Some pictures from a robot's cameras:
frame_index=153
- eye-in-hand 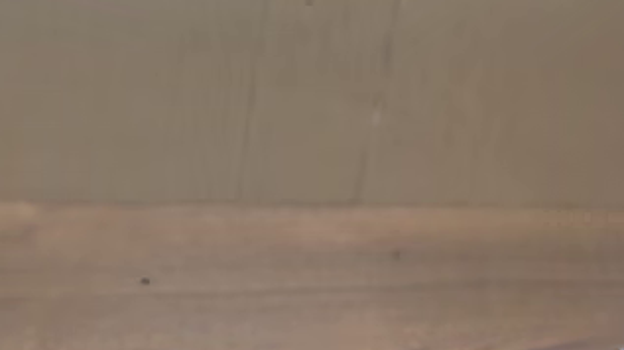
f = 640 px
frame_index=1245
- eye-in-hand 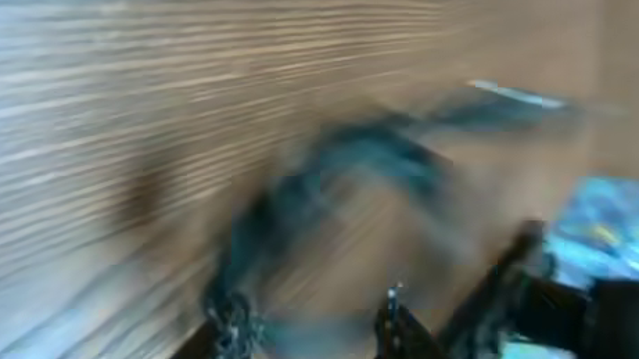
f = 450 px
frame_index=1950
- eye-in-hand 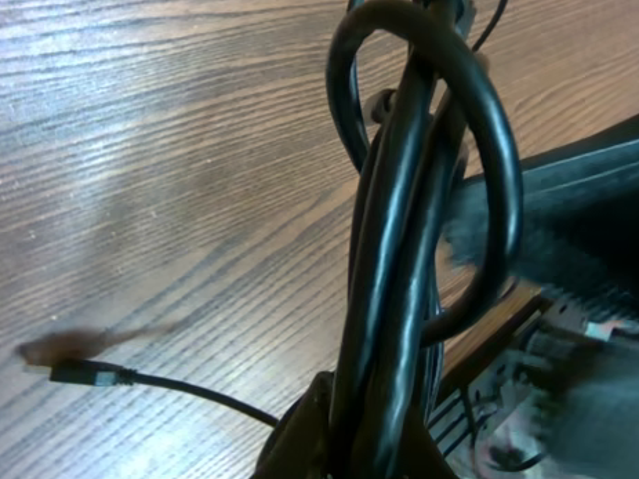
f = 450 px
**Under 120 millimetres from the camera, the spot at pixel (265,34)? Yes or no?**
No.

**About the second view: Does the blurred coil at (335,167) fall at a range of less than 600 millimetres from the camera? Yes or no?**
Yes.

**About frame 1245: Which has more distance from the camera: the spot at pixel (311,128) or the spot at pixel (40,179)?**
Farther: the spot at pixel (311,128)

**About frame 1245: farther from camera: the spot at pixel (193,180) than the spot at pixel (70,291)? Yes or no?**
Yes.

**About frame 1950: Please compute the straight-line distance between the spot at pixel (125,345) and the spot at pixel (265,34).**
Estimated: 195 millimetres.

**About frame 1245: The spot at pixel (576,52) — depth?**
Approximately 681 millimetres.

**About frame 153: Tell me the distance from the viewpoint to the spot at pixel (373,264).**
667 millimetres or so.

